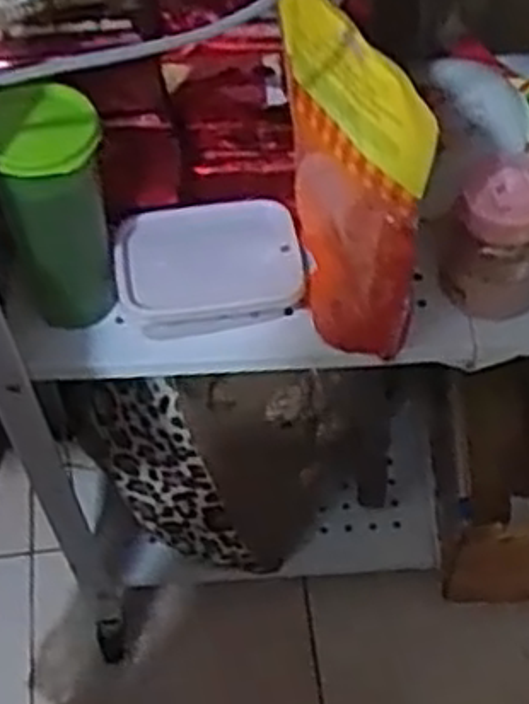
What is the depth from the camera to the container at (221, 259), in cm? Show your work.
Opposite edges: (114, 268), (304, 268)
Physical size parallel to the image plane ≈ 14.0 cm
Size in pixels = 304 - 114 = 190 px
Focal length ≈ 1100 px
Depth = focal length * physical size / size in pixels = 1100 * 14.0 / 190 = 81.1 cm
